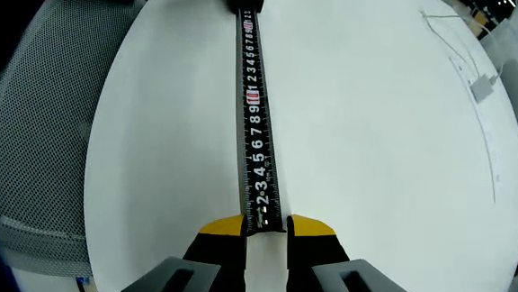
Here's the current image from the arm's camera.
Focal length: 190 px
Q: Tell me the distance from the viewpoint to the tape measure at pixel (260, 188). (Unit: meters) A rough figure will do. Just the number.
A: 0.12
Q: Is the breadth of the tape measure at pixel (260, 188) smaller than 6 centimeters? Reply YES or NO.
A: YES
